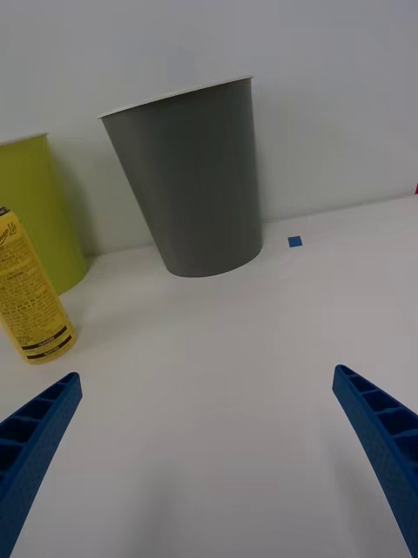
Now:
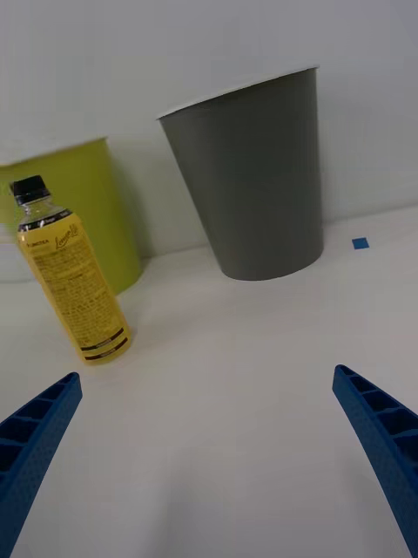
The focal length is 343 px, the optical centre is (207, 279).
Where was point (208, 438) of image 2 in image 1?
[150, 425]
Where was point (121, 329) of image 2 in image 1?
[64, 327]
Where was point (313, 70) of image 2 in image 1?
[248, 80]
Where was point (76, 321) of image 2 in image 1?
[16, 320]
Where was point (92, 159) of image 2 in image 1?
[32, 155]
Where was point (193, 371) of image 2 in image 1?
[137, 365]
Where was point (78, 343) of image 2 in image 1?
[19, 343]
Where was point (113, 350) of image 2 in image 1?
[57, 348]
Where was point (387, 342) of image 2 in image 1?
[312, 330]
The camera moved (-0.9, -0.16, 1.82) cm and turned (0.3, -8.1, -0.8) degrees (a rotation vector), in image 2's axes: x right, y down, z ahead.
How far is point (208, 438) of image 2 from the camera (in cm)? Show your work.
Same point in image 1: (150, 425)
Lens distortion: small
With the camera's turn undone = (150, 425) rotated by (-0.3, 8.1, 0.8) degrees = (197, 425)
Parallax in y = 425 - 438 = -13 px
Pixels from centre = 425 - 279 = 146 px
Depth = (focal length * move down - pixels from centre * move ahead) / parallax = (343 * (-0.16) - 146 * 1.82) / (-13) = (-54.88 - 265.72) / (-13) = -320.6 / (-13) = 24.7 cm
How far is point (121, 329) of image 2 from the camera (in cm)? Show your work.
Same point in image 1: (64, 327)
Lens distortion: small
With the camera's turn undone = (64, 327) rotated by (-0.3, 8.1, 0.8) degrees = (117, 325)
Parallax in x = 117 - 121 = -4 px, too small to triangulate
Depth by eye: about 38.5 cm
